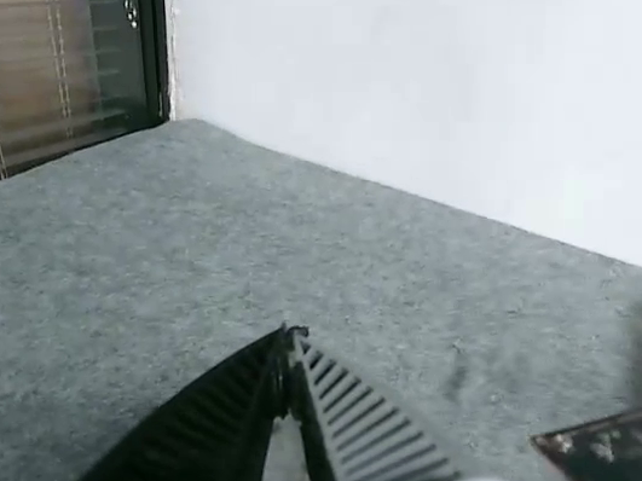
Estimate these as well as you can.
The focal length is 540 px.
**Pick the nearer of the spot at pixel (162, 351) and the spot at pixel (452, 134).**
The spot at pixel (162, 351).

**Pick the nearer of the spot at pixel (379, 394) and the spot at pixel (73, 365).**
The spot at pixel (379, 394).

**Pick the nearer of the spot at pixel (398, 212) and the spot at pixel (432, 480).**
The spot at pixel (432, 480).

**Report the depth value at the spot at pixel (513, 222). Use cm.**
46.9 cm.

